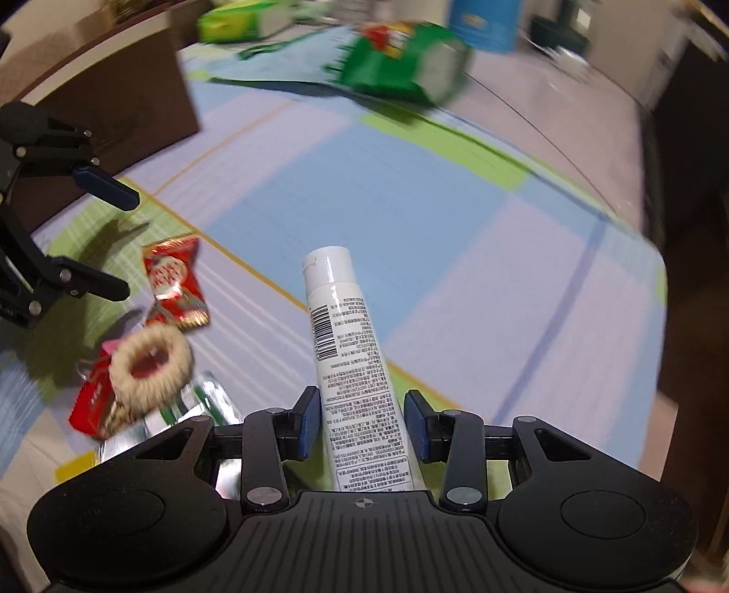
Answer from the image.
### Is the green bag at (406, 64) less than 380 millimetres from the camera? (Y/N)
Y

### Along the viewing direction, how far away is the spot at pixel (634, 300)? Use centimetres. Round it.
Looks like 20 centimetres.

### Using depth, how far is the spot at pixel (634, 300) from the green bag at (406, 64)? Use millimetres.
About 265 millimetres apart.

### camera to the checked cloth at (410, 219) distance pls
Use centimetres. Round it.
I'd say 22 centimetres.

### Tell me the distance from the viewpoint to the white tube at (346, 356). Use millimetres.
That's 139 millimetres.

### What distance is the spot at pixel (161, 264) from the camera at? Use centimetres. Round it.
Maybe 18 centimetres.

